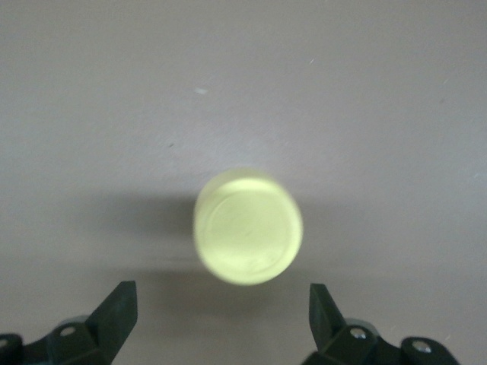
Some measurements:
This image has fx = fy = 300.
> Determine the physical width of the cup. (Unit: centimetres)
5.8 cm.
